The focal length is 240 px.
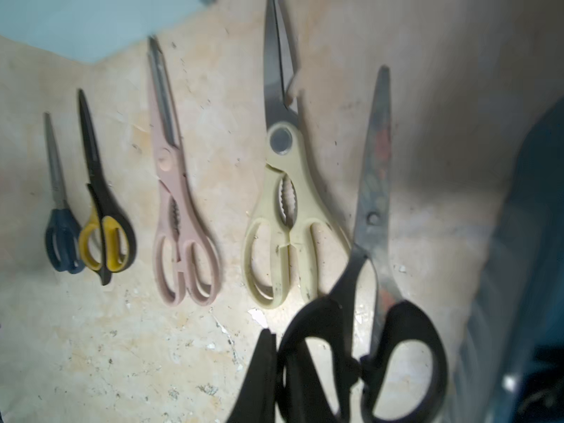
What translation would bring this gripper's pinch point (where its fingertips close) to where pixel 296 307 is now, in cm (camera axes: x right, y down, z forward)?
(1.6, 1.7, 8.2)

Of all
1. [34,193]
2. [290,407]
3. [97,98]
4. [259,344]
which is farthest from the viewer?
[34,193]

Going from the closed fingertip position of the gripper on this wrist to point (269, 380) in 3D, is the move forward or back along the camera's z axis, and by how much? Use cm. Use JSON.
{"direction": "back", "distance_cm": 2.4}

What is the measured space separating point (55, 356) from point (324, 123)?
46.8 cm

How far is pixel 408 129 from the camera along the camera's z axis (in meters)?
0.135

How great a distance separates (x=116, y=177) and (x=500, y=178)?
0.936 ft

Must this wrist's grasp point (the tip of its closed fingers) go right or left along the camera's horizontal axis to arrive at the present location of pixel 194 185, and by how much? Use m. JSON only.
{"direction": "left", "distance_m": 0.066}

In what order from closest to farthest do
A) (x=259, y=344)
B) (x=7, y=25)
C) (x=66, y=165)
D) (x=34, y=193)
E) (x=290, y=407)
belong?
(x=290, y=407) < (x=259, y=344) < (x=7, y=25) < (x=66, y=165) < (x=34, y=193)

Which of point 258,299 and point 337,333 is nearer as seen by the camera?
point 337,333

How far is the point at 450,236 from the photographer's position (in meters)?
0.137

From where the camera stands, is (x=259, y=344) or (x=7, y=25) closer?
(x=259, y=344)

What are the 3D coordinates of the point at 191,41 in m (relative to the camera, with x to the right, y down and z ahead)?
(-0.066, -0.116, 0.167)

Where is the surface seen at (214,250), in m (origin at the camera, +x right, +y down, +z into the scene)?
(-0.057, 0.030, 0.194)

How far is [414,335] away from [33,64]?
39.6 centimetres

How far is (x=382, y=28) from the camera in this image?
13.0 cm

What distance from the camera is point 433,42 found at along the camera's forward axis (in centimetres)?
12.5

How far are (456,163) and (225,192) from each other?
14.4 centimetres

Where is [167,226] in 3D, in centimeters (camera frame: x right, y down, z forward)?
(-9.9, 1.2, 19.8)

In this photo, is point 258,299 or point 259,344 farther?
point 258,299

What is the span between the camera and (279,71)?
148 mm

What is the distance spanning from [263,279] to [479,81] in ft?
0.546

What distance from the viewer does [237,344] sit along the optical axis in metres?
0.202

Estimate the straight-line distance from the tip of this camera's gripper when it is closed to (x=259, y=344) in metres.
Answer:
0.011

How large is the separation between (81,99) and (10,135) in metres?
0.160

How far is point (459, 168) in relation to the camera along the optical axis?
0.131 metres

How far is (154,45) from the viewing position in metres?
0.175

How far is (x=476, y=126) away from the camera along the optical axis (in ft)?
0.412
